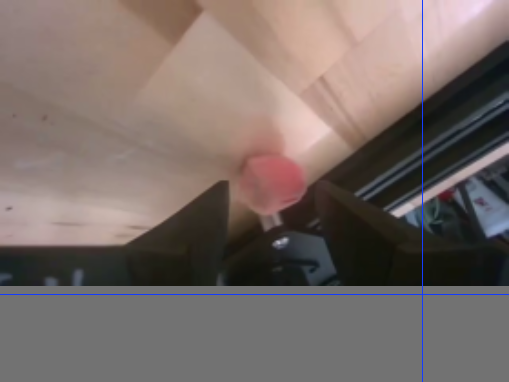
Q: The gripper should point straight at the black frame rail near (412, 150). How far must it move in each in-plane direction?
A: 0.079 m to the right, 0.002 m up
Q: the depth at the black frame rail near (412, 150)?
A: 0.142 m
